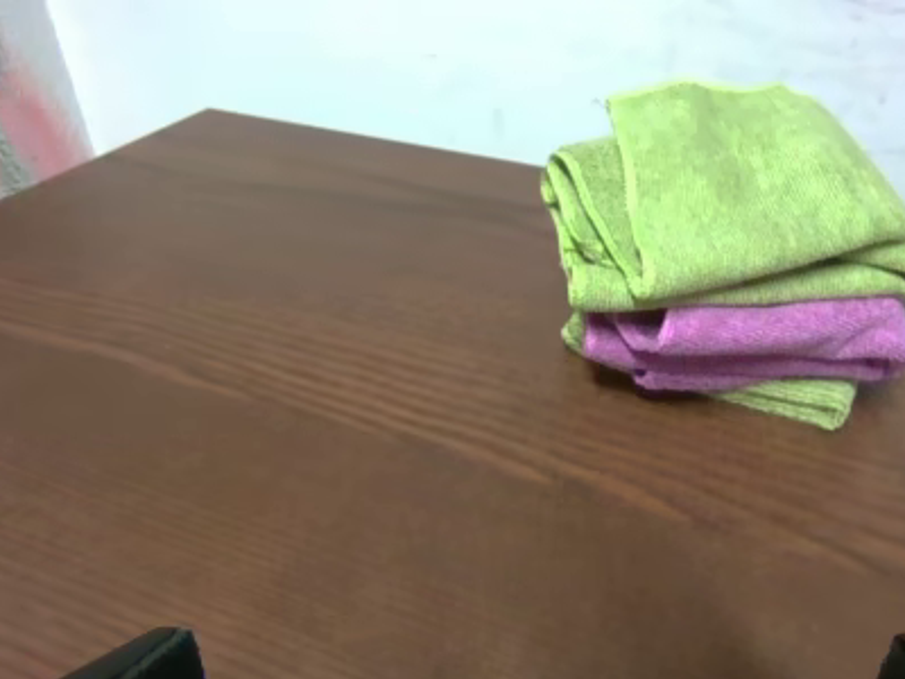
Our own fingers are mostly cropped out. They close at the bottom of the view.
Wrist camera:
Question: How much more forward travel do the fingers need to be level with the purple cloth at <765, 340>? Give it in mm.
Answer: Counting only the direction the gripper points, the purple cloth at <765, 340> is ahead of the jaw tips by 234 mm.

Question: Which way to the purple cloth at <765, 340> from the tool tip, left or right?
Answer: With respect to the fingers, the purple cloth at <765, 340> is located on the right.

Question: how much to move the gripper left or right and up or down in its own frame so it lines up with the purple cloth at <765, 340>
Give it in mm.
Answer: The sideways and vertical offset from the gripper's axis to the purple cloth at <765, 340> is 103 mm right and 44 mm down.

